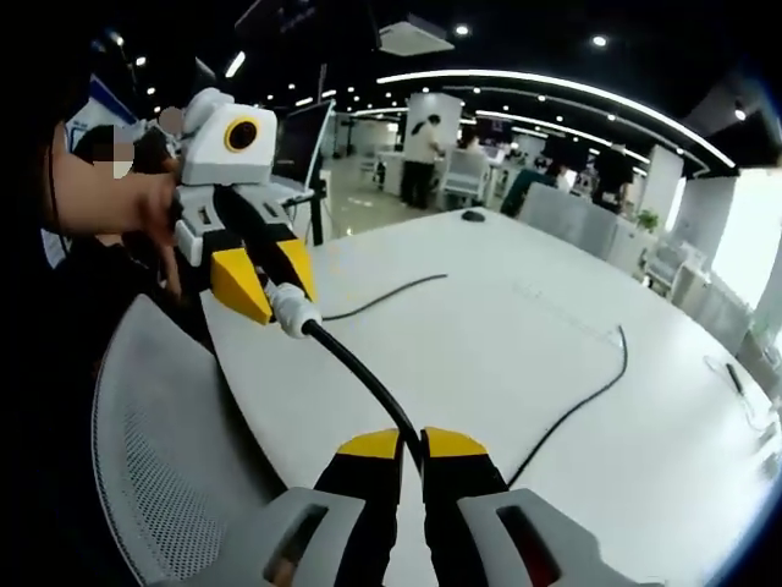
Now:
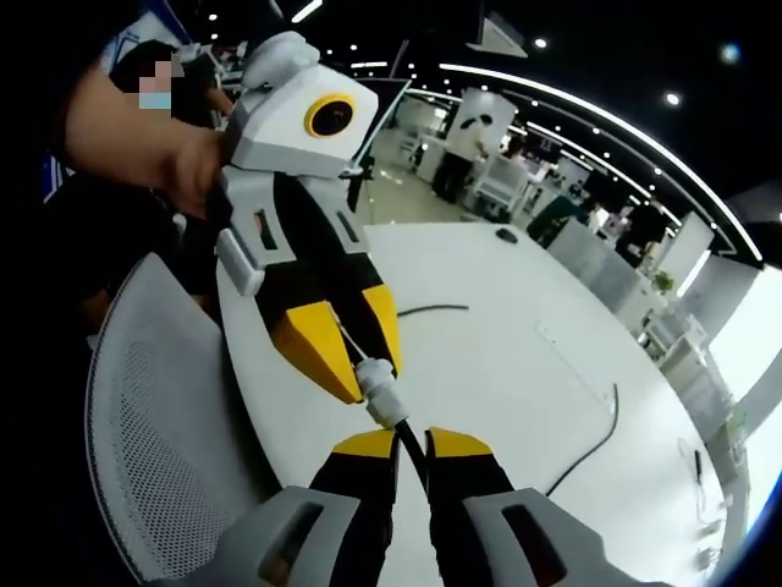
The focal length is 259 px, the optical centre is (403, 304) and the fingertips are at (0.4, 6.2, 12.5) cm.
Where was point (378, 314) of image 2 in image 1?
[290, 257]
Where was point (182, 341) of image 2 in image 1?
[178, 367]
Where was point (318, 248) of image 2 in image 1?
[246, 229]
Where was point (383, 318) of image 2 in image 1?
[295, 260]
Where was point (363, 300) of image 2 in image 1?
[277, 248]
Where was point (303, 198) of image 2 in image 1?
[232, 200]
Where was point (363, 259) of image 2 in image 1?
[278, 226]
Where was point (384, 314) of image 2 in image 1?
[296, 258]
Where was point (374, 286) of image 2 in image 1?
[288, 240]
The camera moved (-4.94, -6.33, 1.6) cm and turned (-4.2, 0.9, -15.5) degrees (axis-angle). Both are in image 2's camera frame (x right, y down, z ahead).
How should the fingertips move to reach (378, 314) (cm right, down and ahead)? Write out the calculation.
In image 1: (290, 257)
Lens distortion: small
Without the rotation = (290, 257) rotated by (4.2, -0.9, 15.5) degrees = (303, 207)
Disparity in y = 207 − 314 = -107 px
Pixels from centre = 207 − 304 = -97 px
Depth = (focal length × move down − pixels from centre × move ahead) / disparity = (259 × (-6.33) − (-97) × 1.6) / (-107) = (-1639.47 − (-155.2)) / (-107) = -1484.27 / (-107) = 13.9 cm
Right of the camera = (x − centre x) × depth / focal length = (378 − 403) × 13.9 / 259 = -1.3 cm
Down from the camera = (y − centre y) × depth / focal length = (314 − 304) × 13.9 / 259 = 0.5 cm
From the fingertips = (right, down, depth) − fingertips = (-1.3, 0.5, 13.9) − (0.4, 6.2, 12.5) = (-1.7, -5.7, 1.4) cm
Between the fingers? no
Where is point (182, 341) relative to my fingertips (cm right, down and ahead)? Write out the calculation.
In image 1: (178, 367)
Lens distortion: too large to triangulate
Estimated depth ≈ 20.8 cm
Right of the camera ≈ -24.6 cm
Down from the camera ≈ 4.2 cm
From the fingertips = (right, down, depth) − fingertips = (-24.6, 4.2, 20.8) − (0.4, 6.2, 12.5) = (-25.0, -2.0, 8.3) cm
Between the fingers? no
